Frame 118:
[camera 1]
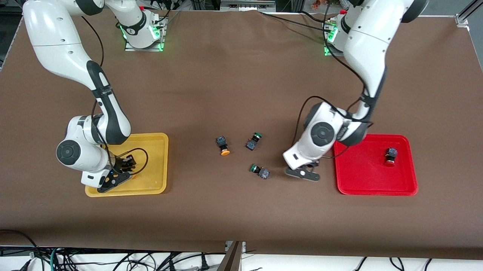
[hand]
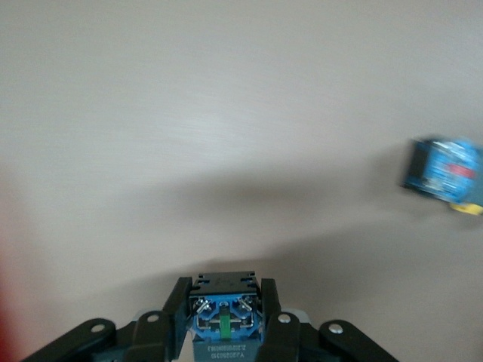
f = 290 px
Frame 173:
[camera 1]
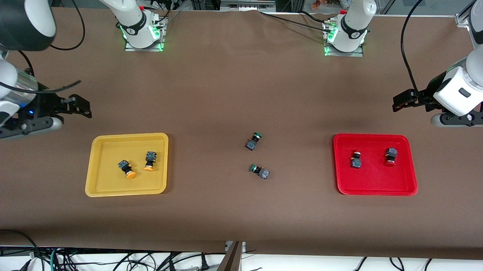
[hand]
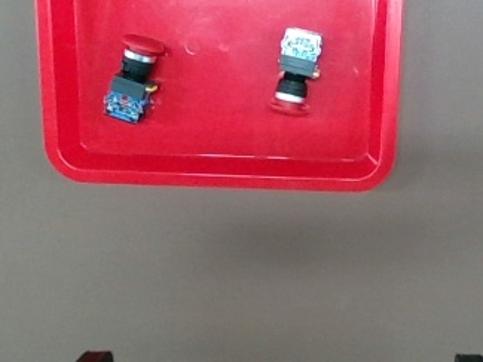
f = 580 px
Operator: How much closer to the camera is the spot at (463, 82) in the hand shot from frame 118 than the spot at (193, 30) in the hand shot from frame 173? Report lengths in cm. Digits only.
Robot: 36.5
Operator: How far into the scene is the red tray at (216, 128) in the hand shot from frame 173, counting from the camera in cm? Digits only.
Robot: 57.3
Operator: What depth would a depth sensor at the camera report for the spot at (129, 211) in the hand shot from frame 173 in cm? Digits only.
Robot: 60.6
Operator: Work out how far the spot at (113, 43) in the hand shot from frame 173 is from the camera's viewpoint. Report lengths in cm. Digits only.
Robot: 56.5
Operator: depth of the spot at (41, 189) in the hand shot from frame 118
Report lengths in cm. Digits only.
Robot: 18.9
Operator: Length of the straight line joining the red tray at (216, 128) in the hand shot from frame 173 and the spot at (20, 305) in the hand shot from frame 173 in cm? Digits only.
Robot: 28.4
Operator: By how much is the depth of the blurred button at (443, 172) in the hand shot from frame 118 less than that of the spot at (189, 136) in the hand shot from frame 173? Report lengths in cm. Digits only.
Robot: 41.2
